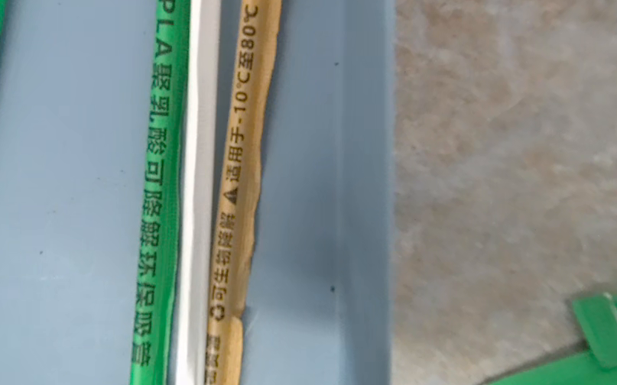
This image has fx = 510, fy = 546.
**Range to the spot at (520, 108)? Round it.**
13 cm

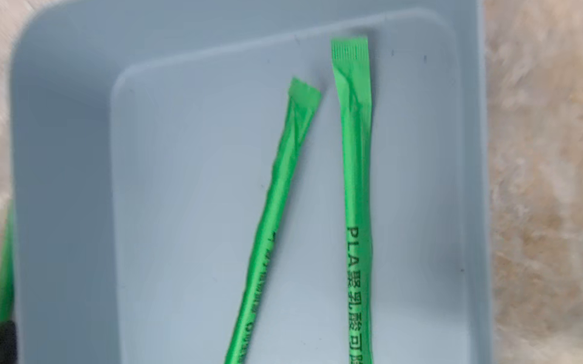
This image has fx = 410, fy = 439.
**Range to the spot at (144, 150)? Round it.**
21 cm

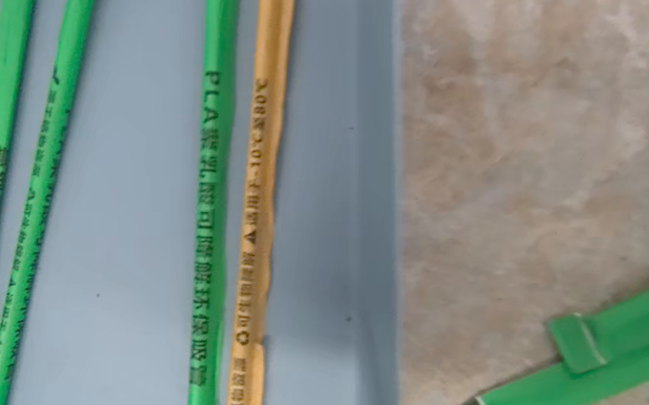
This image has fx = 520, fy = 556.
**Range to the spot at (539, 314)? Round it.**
16 cm

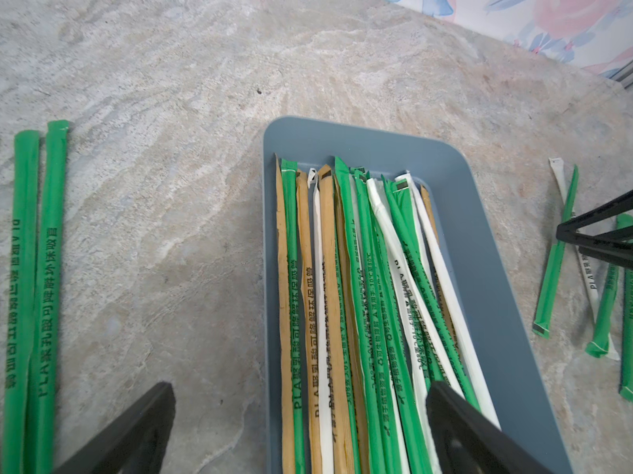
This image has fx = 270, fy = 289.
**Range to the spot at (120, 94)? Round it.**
21 cm

